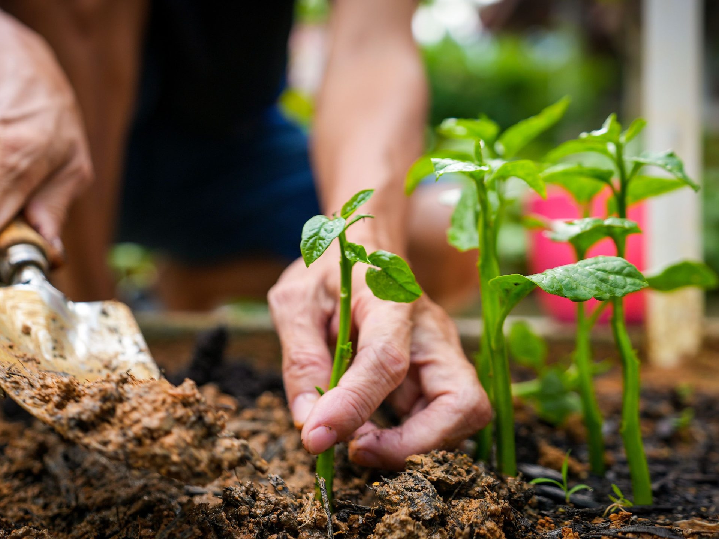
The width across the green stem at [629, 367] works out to 6 millimetres.
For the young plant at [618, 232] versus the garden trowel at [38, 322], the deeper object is the garden trowel.
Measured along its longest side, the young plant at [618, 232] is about 160 millimetres.
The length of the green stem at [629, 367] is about 148 millimetres.
